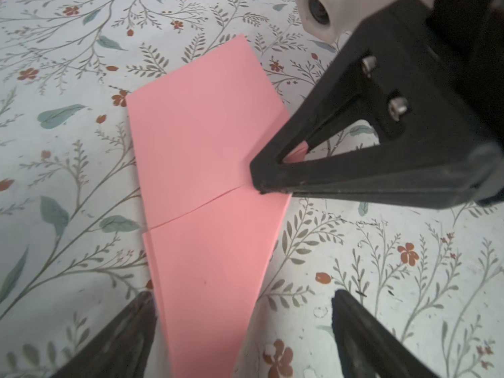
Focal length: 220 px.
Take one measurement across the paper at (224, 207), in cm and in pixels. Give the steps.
True size ≈ 8.2 cm
Endpoints: (146, 217), (289, 200)
Size in the image = √((289 − 146)² + (217 − 200)²) = 144 px
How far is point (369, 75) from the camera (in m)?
0.085
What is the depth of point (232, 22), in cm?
24.8
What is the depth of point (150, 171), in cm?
14.1
